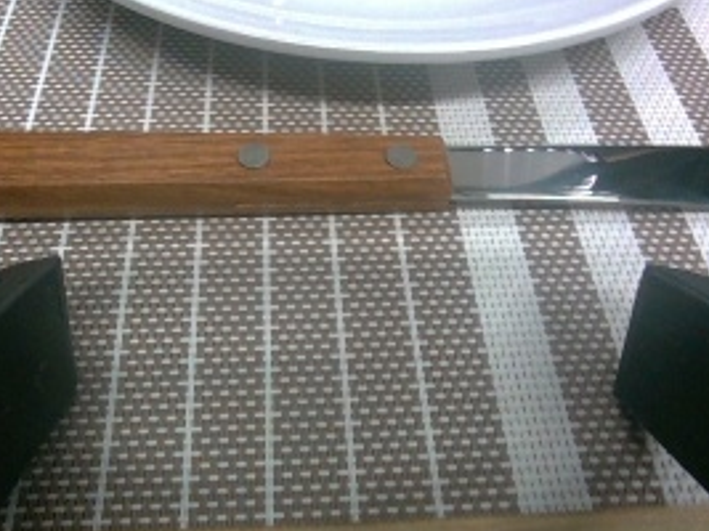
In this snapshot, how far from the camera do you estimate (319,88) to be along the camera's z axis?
0.426 feet

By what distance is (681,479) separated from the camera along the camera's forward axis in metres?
0.095

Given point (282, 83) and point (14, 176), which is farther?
point (282, 83)

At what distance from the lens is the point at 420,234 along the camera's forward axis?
113mm

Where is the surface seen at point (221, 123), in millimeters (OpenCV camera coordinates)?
(-29, -31, 122)

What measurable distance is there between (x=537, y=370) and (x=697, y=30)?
106 mm

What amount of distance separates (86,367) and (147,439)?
17 mm

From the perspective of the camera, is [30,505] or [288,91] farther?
[288,91]

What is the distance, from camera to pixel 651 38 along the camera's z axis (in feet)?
0.490

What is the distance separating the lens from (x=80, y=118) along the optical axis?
0.390 ft

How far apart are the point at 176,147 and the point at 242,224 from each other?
0.062 ft

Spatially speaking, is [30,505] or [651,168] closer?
[30,505]

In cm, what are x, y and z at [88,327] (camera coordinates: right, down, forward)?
(-4.6, 1.1, 9.6)

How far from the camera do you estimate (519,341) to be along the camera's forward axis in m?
0.104

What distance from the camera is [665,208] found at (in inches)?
4.78

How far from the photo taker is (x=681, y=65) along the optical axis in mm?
145

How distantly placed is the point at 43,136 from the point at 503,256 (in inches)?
3.49

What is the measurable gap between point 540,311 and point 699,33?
95 millimetres

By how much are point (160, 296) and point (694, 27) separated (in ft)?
0.476

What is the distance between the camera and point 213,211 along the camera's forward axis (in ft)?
0.348

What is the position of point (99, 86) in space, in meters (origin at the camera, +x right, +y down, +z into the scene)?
(-0.058, -0.041, 0.124)
